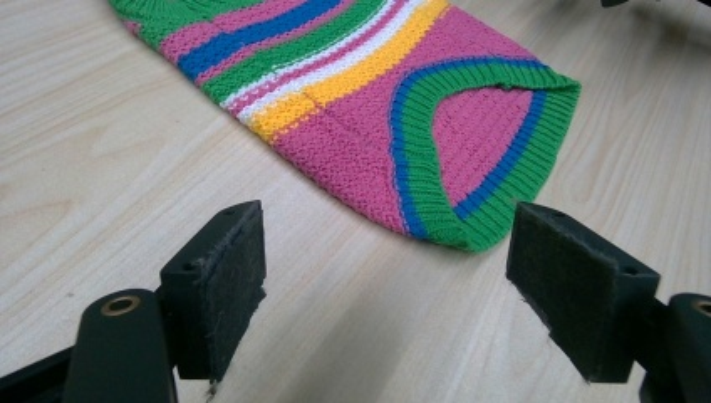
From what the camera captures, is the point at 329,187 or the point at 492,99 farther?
the point at 492,99

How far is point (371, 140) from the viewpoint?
16.8 cm

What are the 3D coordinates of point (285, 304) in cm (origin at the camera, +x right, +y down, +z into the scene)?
(-2.5, 3.7, 13.2)

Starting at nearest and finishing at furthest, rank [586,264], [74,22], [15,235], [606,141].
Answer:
[586,264]
[15,235]
[74,22]
[606,141]

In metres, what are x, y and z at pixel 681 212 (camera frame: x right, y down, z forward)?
(0.171, 0.006, 0.190)

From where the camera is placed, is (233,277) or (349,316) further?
(349,316)

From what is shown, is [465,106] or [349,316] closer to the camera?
[349,316]

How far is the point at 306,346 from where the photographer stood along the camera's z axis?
0.126m

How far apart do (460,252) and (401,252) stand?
0.026 metres

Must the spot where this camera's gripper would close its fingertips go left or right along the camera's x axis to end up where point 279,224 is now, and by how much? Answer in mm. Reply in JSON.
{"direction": "left", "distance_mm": 40}

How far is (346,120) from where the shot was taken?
0.170 meters

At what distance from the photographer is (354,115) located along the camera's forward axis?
0.173 m

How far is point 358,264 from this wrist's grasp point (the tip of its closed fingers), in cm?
3.6

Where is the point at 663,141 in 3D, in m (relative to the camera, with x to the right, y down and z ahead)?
(0.185, -0.036, 0.217)

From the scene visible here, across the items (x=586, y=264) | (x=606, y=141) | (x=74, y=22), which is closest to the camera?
(x=586, y=264)

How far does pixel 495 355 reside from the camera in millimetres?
136

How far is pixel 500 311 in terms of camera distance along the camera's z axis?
144mm

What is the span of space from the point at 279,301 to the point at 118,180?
0.267ft

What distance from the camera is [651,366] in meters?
0.064

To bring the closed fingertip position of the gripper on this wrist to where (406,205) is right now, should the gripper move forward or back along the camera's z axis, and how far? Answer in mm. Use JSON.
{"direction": "forward", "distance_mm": 41}

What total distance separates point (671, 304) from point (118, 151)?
0.181 meters

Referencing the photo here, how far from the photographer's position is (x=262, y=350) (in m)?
0.123

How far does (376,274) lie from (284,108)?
0.282ft

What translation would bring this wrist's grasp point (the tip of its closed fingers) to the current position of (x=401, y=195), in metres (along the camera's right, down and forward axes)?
(0.010, -0.010, 0.043)

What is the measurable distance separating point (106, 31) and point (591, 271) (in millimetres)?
229

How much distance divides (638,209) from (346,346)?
0.166 m

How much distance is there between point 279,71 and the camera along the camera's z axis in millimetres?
180
